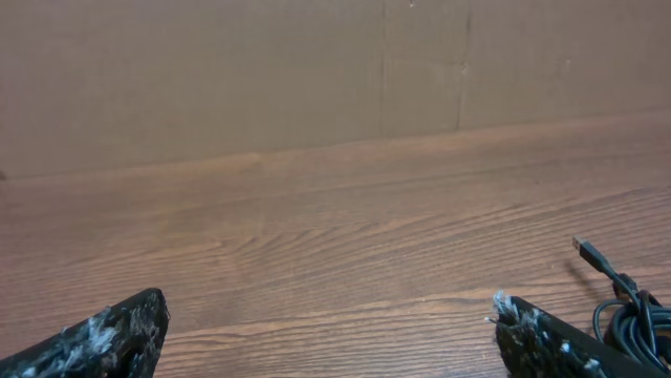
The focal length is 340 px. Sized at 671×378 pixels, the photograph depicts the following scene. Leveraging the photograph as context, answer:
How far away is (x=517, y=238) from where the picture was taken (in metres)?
0.366

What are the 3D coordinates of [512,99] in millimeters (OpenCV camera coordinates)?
(325, -168, 628)

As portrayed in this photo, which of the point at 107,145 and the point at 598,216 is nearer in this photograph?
the point at 598,216

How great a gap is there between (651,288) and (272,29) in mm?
556

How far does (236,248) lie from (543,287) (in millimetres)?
312

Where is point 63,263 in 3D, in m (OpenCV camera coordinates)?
(-0.313, 0.084, 0.386)

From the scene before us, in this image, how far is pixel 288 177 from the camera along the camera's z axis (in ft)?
1.715

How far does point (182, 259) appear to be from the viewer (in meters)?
0.376

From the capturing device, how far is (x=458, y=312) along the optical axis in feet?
0.952

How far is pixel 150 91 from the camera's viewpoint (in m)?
0.551

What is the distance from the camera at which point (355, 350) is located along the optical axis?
0.267m

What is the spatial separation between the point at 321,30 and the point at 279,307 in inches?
16.76

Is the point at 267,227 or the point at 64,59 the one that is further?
the point at 64,59

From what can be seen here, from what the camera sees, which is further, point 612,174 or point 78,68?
point 78,68

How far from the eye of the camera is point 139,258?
38.1 cm

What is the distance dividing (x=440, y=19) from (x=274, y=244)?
0.446 metres

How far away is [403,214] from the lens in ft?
1.375

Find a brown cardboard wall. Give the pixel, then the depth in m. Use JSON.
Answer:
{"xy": [316, 74], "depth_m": 0.567}
